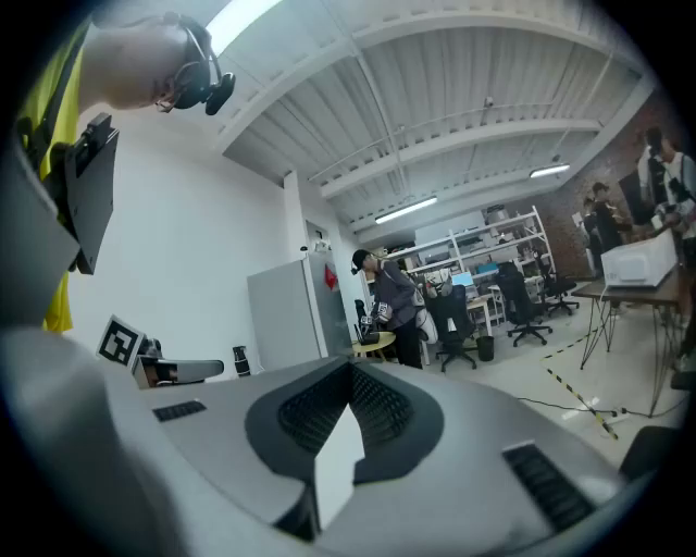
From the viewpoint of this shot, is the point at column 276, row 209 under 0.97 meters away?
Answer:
Nope.
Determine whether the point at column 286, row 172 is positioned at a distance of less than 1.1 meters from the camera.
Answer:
Nope.
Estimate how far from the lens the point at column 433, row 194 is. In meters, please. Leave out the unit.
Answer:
3.00
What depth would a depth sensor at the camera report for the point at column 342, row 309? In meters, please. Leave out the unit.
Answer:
1.33
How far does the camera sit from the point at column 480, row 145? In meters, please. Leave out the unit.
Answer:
1.67
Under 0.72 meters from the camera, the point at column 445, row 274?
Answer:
Nope.
